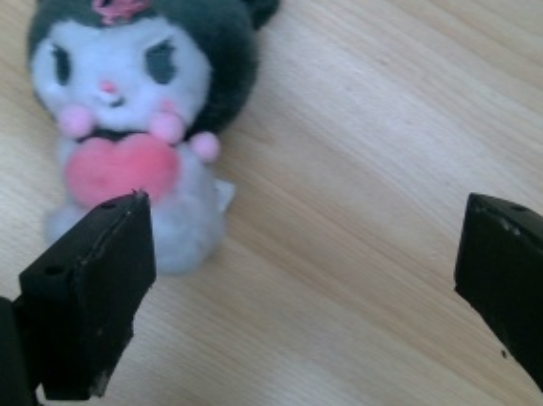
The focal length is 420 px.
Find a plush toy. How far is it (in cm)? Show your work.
Position in the image: (140, 96)
Edge pixels: (31, 79), (227, 125)
Size in the image = sqrt((227 - 31)**2 + (125 - 79)**2) = 201 px
Real size ~ 6.1 cm
Depth = focal length * real size / size in the image = 420 * 6.1 / 201 = 12.7 cm
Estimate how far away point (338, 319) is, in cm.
17.4
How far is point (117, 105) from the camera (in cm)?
12.1
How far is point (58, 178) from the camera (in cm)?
16.0
